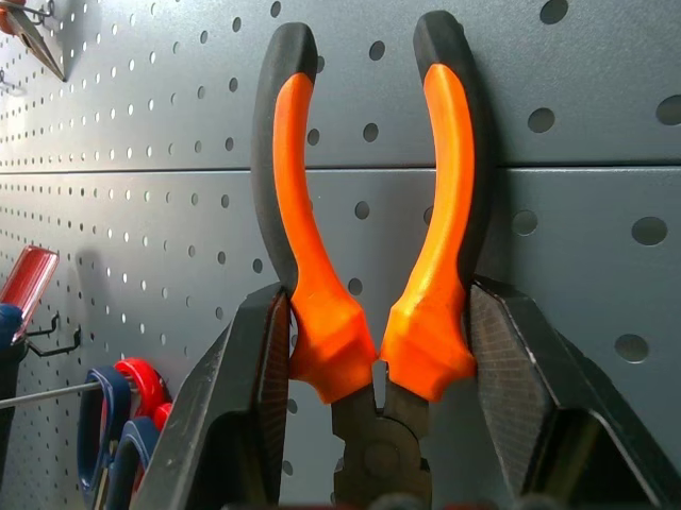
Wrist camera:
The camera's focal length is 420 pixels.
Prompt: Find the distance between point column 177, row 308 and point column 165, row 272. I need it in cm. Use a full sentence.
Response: Measured point to point, point column 177, row 308 and point column 165, row 272 are 2.0cm apart.

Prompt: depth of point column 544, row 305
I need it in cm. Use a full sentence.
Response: The estimated depth of point column 544, row 305 from the camera is 9.6cm.

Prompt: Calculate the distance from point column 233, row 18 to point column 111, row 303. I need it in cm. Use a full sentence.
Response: A string stretched from point column 233, row 18 to point column 111, row 303 would measure 18.2cm.

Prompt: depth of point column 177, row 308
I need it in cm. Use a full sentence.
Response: Point column 177, row 308 lies at roughly 20.3cm from the camera.

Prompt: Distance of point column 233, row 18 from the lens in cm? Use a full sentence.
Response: In this image, the depth of point column 233, row 18 is roughly 16.9cm.

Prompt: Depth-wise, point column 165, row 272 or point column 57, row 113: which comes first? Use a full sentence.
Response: Comparing point column 165, row 272 and point column 57, row 113, the smaller distance from the camera belongs to point column 165, row 272.

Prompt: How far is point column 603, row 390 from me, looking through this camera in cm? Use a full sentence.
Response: The distance from the camera to point column 603, row 390 comes out to 6.2cm.

